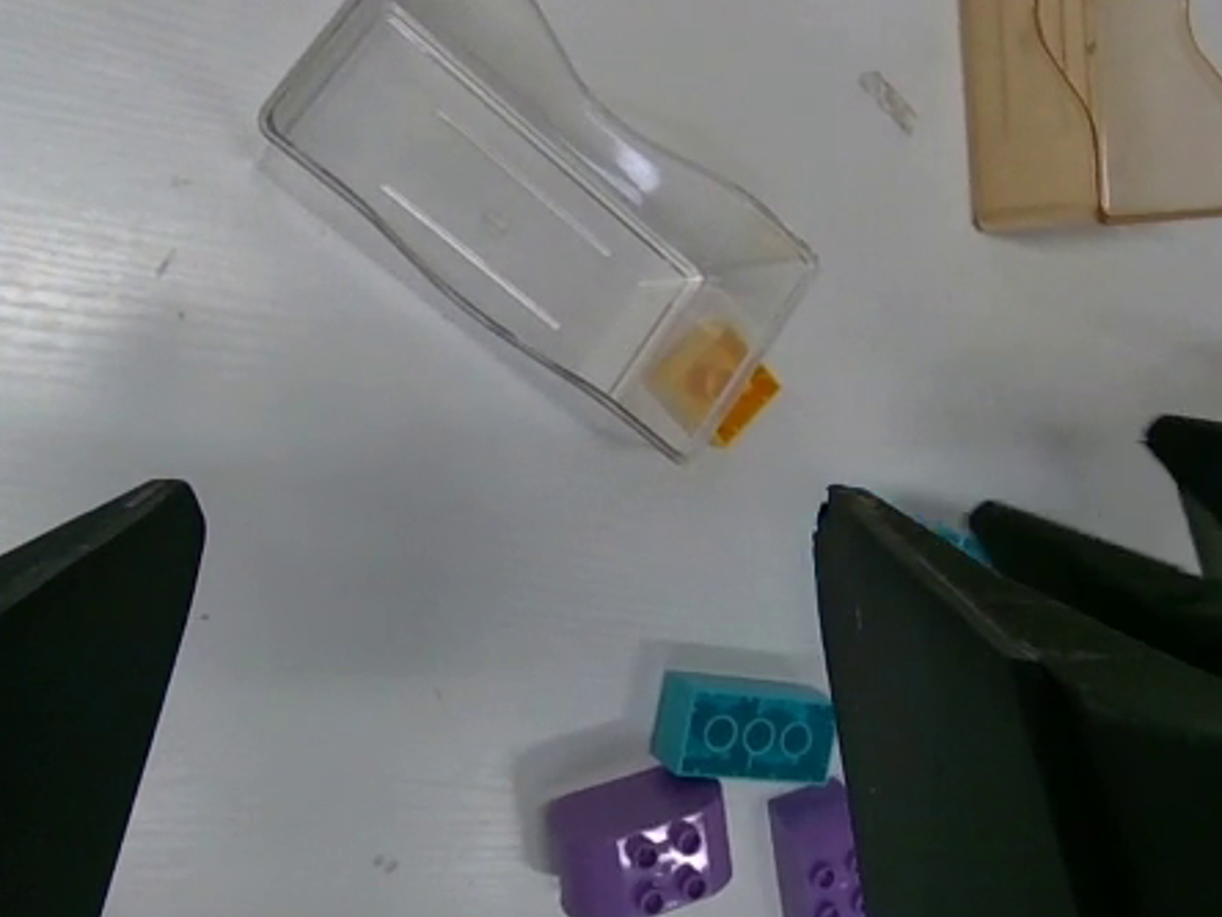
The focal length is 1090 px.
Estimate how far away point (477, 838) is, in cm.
37.7
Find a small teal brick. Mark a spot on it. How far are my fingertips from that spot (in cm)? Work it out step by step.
Where the fingertips would meet: at (484, 511), depth ≈ 14.9 cm
Small teal brick: at (722, 725), depth ≈ 38.3 cm
Ahead = object depth − fingertip depth = 38.3 − 14.9 = 23.4 cm
Right of the fingertips ≈ 7.5 cm
Down from the fingertips ≈ 10.2 cm
Straight-line distance = √(ahead² + right² + down²) = √(23.4² + 7.5² + 10.2²) = 26.6 cm
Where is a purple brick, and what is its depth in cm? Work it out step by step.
Position in the image: (642, 846)
Edges: (556, 869), (723, 825)
Size in the image = √((723 − 556)² + (869 − 825)²) = 173 px
Actual size ≈ 5.9 cm
Depth = focal length × actual size / size in the image = 1090 × 5.9 / 173 = 37.2 cm
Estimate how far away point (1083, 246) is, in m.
0.458
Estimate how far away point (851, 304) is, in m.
0.420
